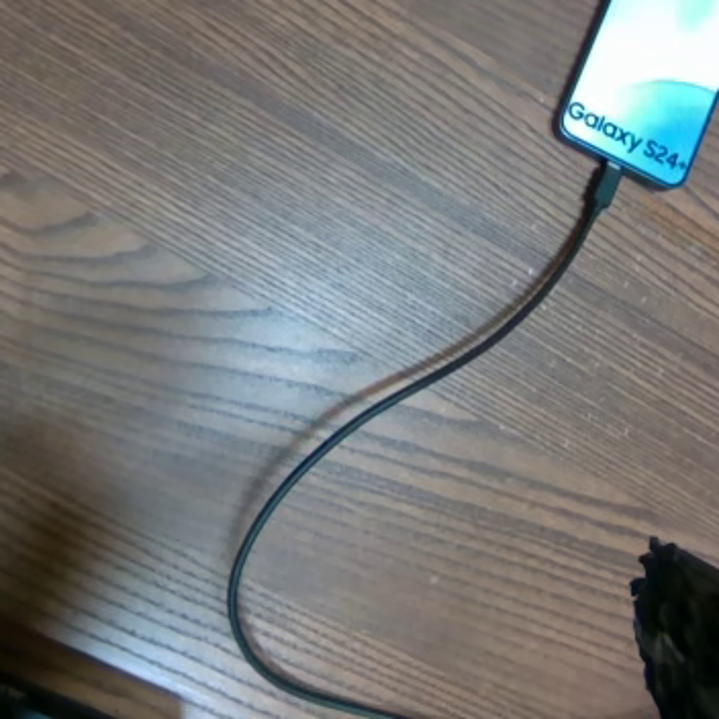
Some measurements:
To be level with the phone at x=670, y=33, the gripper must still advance 0.305 m.
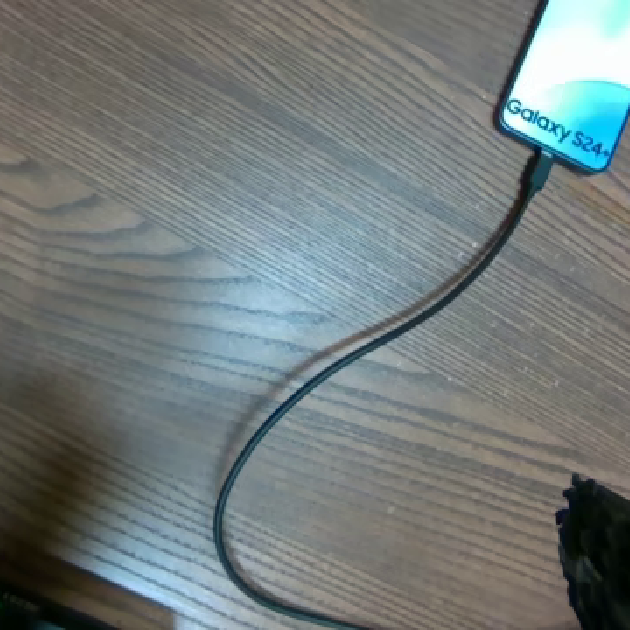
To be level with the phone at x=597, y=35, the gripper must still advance 0.304 m.
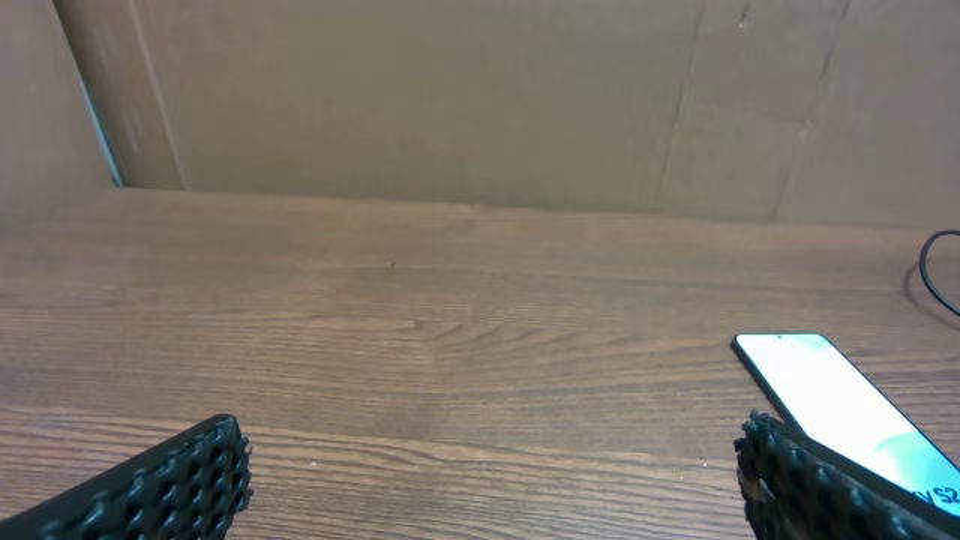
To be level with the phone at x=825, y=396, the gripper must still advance 0.188 m.
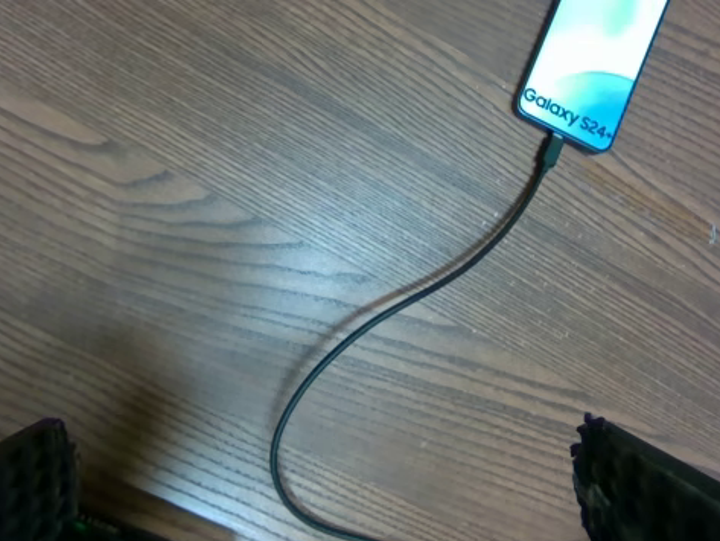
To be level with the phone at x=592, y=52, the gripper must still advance 0.299 m.
